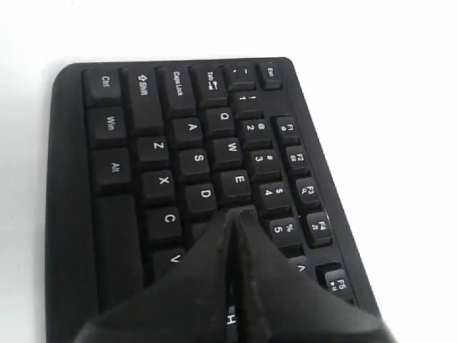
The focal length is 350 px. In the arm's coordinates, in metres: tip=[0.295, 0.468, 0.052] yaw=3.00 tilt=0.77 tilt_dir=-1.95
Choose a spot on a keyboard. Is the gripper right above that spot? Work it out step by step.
Keyboard: at (161, 144)
Where the gripper would land: (200, 269)
Gap right in the picture ≈ -0.025 m
Gap up in the picture ≈ 0.057 m
Picture right, in the arm's axes = (cos(yaw), sin(yaw)) = (cos(3.00), sin(3.00)) = (-0.990, 0.141)
Picture up, in the arm's axes = (-sin(yaw), cos(yaw)) = (-0.141, -0.990)
Move = gap right × picture right + gap up × picture up = -0.025 × (-0.990, 0.141) + 0.057 × (-0.141, -0.990) = (0.017, -0.060) m
New position = tip + move = (0.295, 0.468) + (0.017, -0.060) = (0.312, 0.408) m
Distance to move = √(0.017² + (-0.060)²) = 0.062 m
Lined up (within 0.02 m)? 0.062 ≥ 0.02, so no
